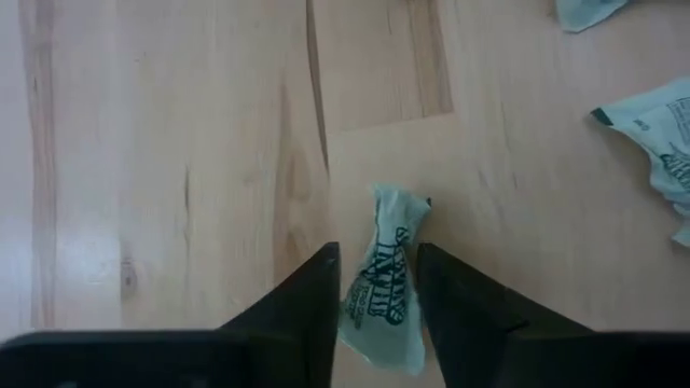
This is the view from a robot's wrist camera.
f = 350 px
Reaching the green-and-white packet at (380, 324) means the fingers travel 0.1 centimetres to the left, 1.3 centimetres down and 1.6 centimetres back.
